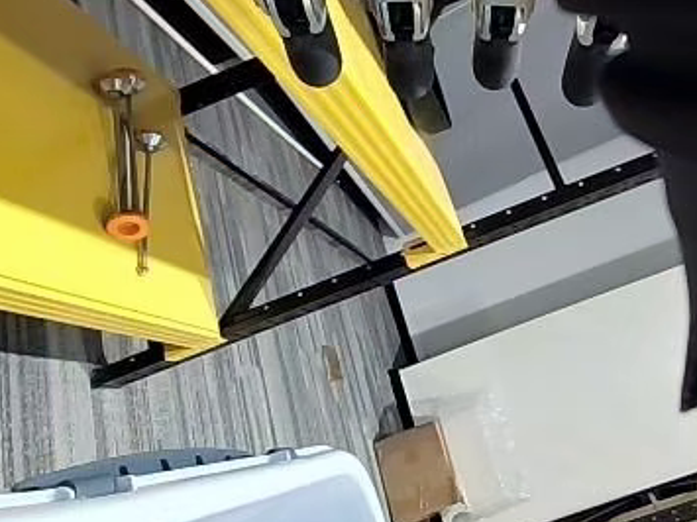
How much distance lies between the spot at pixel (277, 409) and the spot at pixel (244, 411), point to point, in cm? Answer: 11.0 centimeters.
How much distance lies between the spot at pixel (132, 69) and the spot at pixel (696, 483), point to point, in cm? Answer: 155.1 centimeters.
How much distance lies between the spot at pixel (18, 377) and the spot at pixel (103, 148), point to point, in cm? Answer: 27.9 centimeters.
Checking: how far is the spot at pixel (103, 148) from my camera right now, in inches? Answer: 29.8 inches.
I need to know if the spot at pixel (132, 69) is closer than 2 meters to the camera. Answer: Yes.
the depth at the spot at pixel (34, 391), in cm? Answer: 77.7 centimeters.
